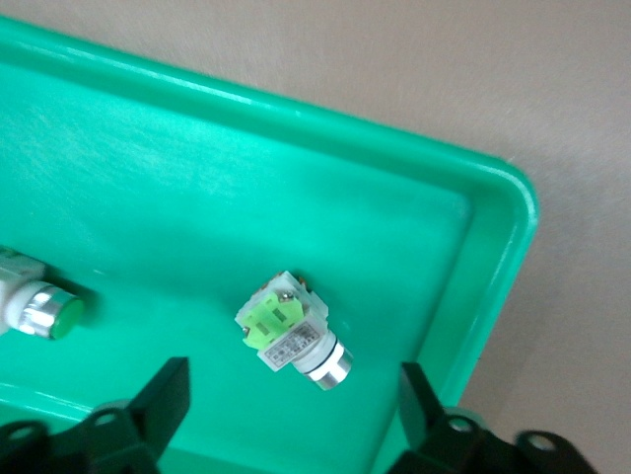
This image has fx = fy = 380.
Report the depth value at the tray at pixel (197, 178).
200 millimetres.
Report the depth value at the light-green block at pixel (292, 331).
190 millimetres.
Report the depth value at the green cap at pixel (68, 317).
211 millimetres.
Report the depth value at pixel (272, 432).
247 millimetres.
